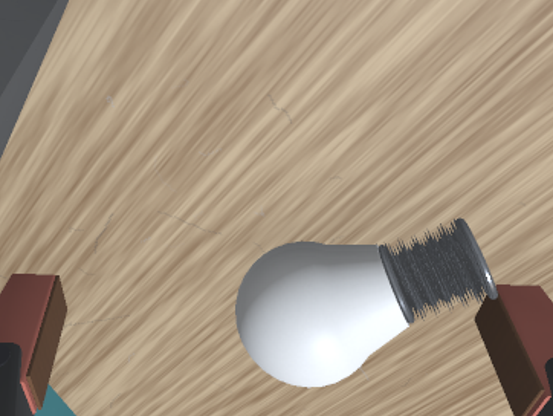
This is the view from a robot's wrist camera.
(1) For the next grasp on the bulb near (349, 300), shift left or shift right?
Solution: right
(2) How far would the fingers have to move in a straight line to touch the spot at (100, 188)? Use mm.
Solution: 44mm
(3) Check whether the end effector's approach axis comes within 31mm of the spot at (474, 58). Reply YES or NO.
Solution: NO
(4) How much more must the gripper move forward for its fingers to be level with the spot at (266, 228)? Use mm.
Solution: 10mm
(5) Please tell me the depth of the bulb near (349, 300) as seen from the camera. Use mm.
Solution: 105mm
